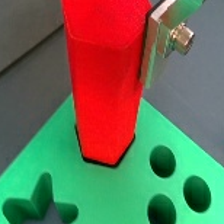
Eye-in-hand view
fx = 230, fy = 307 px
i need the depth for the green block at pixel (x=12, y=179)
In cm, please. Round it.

It's roughly 18 cm from the lens.

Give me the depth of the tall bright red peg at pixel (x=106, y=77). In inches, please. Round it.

It's 5 in away.

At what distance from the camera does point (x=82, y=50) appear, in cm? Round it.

11 cm from the camera.

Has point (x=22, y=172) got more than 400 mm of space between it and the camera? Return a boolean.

False

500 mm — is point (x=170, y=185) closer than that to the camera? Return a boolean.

True

